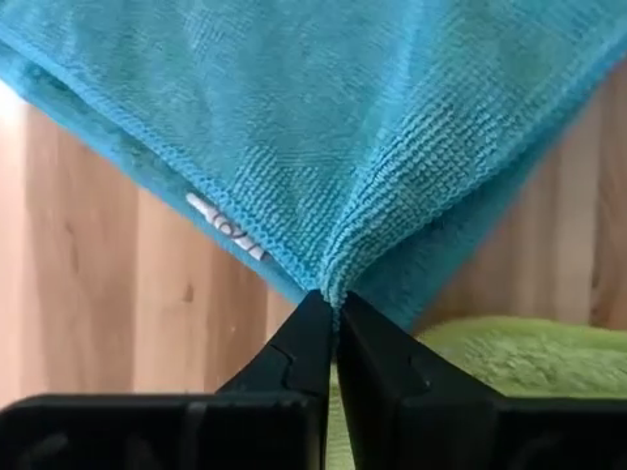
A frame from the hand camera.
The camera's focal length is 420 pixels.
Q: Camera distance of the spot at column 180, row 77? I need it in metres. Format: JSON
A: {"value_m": 0.126}
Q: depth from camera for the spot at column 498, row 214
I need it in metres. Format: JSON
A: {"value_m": 0.114}
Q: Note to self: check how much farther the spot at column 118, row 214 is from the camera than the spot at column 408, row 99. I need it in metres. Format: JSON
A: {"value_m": 0.025}
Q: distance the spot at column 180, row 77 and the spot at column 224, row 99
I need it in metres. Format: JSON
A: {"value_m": 0.016}
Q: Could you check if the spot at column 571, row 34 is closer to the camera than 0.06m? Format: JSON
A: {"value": false}
